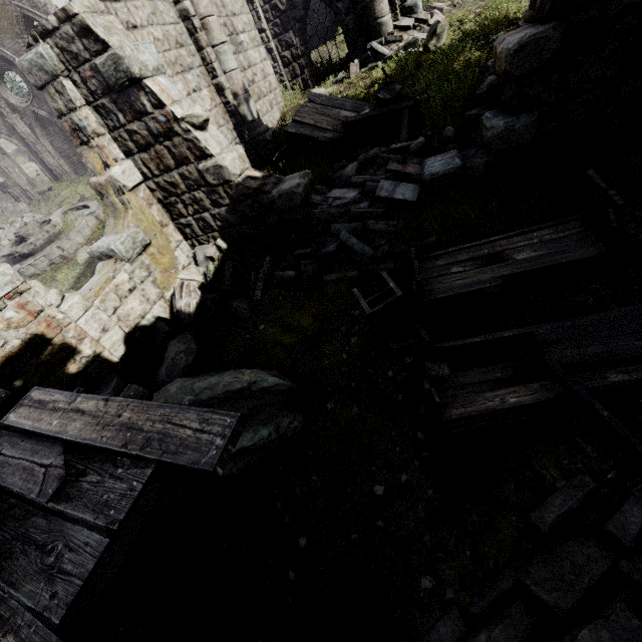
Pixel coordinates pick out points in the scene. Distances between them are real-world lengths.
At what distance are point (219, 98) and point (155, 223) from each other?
5.24m

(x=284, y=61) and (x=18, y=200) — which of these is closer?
(x=284, y=61)

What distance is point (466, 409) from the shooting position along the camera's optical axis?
3229 millimetres

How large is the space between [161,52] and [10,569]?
32.6ft

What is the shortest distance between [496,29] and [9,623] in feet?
44.8

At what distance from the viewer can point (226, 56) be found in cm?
918

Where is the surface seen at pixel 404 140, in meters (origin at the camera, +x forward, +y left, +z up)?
(7.49, -1.95, 4.20)

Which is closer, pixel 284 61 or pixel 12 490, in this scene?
pixel 12 490

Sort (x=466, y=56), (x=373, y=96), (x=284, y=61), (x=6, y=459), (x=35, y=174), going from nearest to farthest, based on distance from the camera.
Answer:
(x=6, y=459) < (x=466, y=56) < (x=373, y=96) < (x=284, y=61) < (x=35, y=174)

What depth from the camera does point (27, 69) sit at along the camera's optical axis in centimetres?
547

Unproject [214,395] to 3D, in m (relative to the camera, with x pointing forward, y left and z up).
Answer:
(4.77, 1.59, -1.11)

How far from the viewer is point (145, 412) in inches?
92.0

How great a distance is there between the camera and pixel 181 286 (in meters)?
6.49

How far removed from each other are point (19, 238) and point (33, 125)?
13.3 metres

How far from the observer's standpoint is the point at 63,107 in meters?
5.75

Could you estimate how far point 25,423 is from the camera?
269 cm

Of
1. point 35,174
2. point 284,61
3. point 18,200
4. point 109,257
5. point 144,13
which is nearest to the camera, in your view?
point 109,257

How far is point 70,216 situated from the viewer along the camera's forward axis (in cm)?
1675

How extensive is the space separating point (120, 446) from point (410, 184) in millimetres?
5684

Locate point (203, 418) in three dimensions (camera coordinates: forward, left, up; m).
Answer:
(2.12, 0.78, -0.65)

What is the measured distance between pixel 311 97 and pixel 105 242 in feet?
23.5

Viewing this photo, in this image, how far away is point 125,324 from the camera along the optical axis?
6.03 m

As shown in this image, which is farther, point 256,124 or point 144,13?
point 256,124
